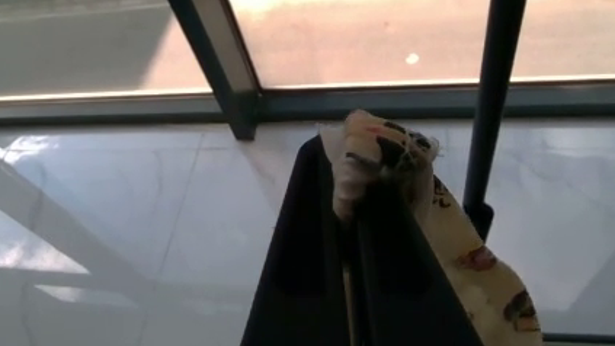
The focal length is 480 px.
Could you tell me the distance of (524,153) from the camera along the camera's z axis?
99.2 centimetres

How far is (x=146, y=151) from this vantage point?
4.020 feet

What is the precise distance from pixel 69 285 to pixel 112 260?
0.354 ft

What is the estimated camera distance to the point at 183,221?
3.648ft

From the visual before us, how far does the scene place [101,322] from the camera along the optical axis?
1003 mm

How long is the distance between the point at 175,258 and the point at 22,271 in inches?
14.96

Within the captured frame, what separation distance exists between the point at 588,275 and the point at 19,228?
1271mm

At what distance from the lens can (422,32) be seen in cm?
107.0

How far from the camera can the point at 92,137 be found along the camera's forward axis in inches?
51.18

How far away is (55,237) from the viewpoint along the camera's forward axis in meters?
1.136

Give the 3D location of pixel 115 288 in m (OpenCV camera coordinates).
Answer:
(-0.427, 0.257, 1.047)

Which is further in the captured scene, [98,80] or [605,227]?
[98,80]

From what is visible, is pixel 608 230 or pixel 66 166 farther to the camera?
pixel 66 166

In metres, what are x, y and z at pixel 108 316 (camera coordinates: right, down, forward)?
(-0.427, 0.307, 1.008)

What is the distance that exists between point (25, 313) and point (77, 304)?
131 millimetres

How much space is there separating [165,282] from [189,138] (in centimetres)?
39.1

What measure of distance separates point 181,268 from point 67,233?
316 mm

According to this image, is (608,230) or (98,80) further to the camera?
(98,80)

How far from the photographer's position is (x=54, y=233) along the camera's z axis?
1.144 metres

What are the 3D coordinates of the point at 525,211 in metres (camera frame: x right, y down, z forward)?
(0.423, 0.075, 0.939)

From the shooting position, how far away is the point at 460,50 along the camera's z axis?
1.084m
